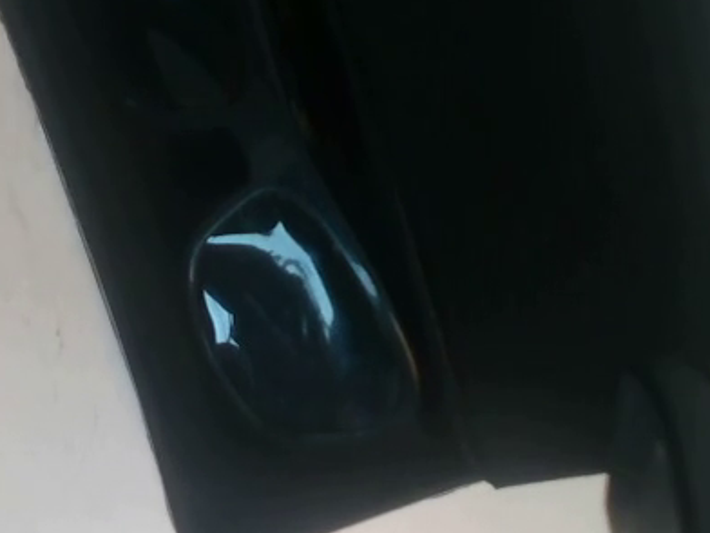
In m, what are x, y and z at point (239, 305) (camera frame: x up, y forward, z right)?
(-0.008, 0.233, -0.024)

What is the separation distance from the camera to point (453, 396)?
0.243 meters

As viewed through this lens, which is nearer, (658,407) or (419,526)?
(658,407)

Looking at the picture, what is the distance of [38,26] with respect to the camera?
21.8 cm

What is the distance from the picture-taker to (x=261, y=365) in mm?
236

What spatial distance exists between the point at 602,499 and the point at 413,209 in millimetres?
96

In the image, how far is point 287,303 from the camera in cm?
23.4

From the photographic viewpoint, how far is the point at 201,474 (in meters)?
0.237

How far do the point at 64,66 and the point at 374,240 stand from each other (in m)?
0.074

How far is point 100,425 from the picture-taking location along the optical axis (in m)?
0.250

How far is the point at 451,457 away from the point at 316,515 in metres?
0.033

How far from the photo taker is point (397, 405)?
0.241 m

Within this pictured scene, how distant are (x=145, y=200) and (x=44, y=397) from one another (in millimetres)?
55

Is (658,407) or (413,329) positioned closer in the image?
(658,407)

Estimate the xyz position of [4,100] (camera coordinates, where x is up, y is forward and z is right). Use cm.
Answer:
(3.6, 23.3, -7.6)

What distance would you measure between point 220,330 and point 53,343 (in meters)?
0.040

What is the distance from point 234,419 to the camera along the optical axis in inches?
9.31

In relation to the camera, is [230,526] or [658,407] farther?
[230,526]

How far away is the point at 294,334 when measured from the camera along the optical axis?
235mm

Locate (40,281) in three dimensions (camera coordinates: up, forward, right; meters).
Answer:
(-0.003, 0.241, -0.070)
